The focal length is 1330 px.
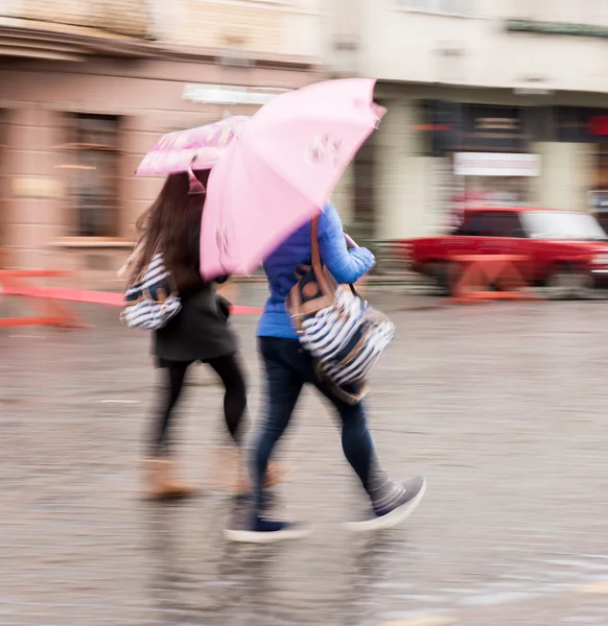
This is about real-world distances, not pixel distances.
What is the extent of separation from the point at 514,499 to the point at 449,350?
249 inches

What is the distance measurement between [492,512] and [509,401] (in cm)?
324

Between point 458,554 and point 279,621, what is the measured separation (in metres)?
1.02

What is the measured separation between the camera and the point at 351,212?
90.2ft

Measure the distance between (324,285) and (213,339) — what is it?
94cm

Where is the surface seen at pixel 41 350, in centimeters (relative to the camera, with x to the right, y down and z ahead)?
(-246, 35, 1248)

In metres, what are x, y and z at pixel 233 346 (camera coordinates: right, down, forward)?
(-0.32, 0.15, 5.95)

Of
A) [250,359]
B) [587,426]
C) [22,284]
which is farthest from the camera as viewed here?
[22,284]

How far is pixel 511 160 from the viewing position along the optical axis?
28438 millimetres

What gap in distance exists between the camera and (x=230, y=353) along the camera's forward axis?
5.93 meters

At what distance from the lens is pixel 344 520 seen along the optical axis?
5.66 m

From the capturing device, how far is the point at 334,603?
4.50 m

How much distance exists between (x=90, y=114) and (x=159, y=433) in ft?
56.6

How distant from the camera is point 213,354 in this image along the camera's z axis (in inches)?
231

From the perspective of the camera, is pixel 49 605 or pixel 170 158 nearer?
pixel 49 605

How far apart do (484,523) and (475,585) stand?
90 centimetres

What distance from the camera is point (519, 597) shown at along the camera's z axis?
455 cm

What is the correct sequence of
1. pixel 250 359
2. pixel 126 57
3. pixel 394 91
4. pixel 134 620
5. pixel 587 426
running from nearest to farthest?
pixel 134 620 < pixel 587 426 < pixel 250 359 < pixel 126 57 < pixel 394 91

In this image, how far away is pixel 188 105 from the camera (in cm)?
2327

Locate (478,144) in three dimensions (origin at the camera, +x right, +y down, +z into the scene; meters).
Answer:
(3.69, -3.56, 28.08)

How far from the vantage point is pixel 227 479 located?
639cm

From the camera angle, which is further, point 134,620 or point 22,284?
point 22,284

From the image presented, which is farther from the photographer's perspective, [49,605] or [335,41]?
[335,41]
